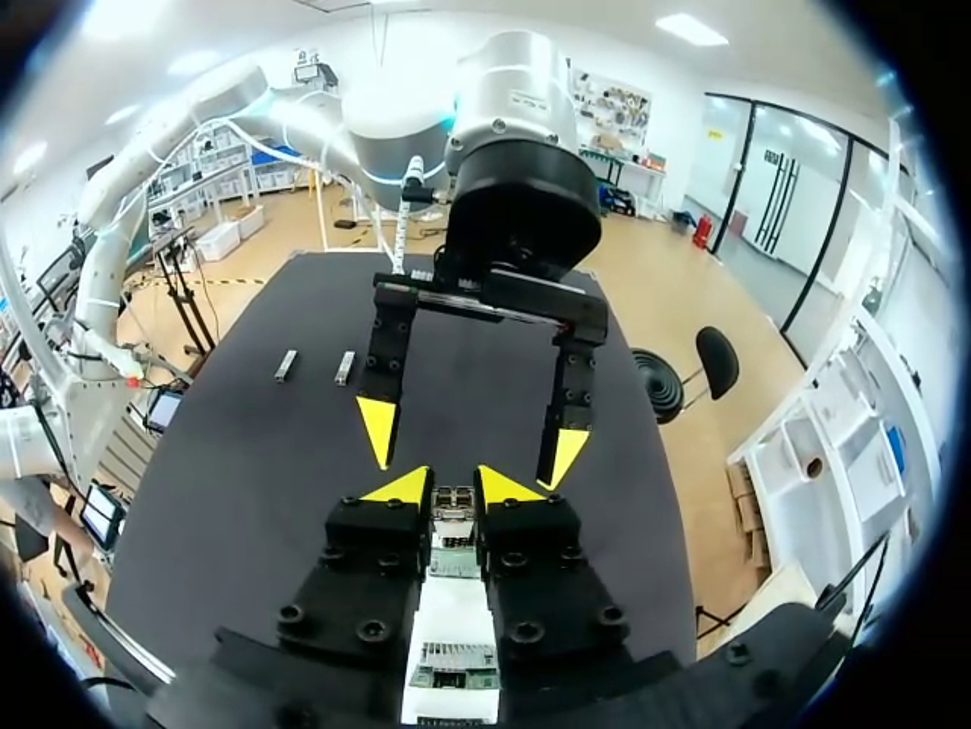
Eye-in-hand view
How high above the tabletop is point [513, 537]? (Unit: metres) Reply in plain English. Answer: Relative to the tabletop, the height of point [513, 537] is 0.226 m.
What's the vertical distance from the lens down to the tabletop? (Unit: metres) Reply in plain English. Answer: The camera is 0.309 m above the tabletop.
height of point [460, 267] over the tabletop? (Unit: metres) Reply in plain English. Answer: Relative to the tabletop, the height of point [460, 267] is 0.226 m.
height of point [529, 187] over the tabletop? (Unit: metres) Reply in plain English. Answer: Measured up from the tabletop, point [529, 187] is at 0.282 m.
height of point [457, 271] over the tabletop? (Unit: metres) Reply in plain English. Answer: Measured up from the tabletop, point [457, 271] is at 0.223 m.
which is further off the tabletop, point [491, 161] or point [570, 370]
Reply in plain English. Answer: Of point [491, 161] and point [570, 370], point [491, 161] is higher.
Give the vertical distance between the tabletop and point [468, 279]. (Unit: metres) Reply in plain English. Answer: Point [468, 279] is 0.219 m above the tabletop.
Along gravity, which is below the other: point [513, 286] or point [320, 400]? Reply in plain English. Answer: Of point [513, 286] and point [320, 400], point [320, 400] is lower.
